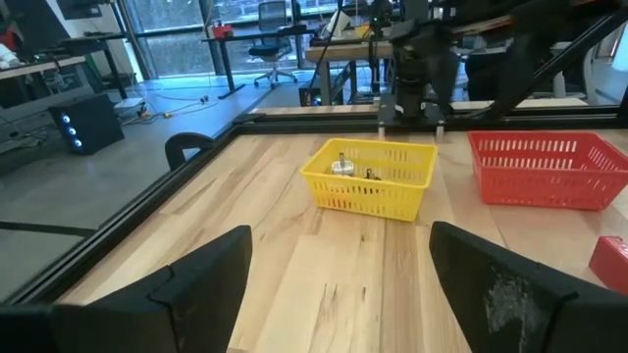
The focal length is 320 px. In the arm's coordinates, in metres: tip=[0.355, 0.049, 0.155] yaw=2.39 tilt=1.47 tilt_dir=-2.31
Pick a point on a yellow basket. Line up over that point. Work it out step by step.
Yellow basket: at (371, 176)
Going straight down, the gripper lands: below the picture
Offset right in the picture ≈ 0.046 m
Offset up in the picture ≈ 0.264 m
Picture right, in the arm's axes = (cos(yaw), sin(yaw)) = (cos(2.39), sin(2.39)) = (-0.731, 0.683)
Picture up, in the arm's axes = (-sin(yaw), cos(yaw)) = (-0.683, -0.731)
Move = offset right × picture right + offset up × picture up = 0.046 × (-0.731, 0.683) + 0.264 × (-0.683, -0.731) = (-0.214, -0.162) m
New position = tip + move = (0.355, 0.049) + (-0.214, -0.162) = (0.141, -0.113) m
Length of the move = √((-0.214)² + (-0.162)²) = 0.268 m
Lined up before moving (within 0.02 m)? 0.268 ≥ 0.02, so no
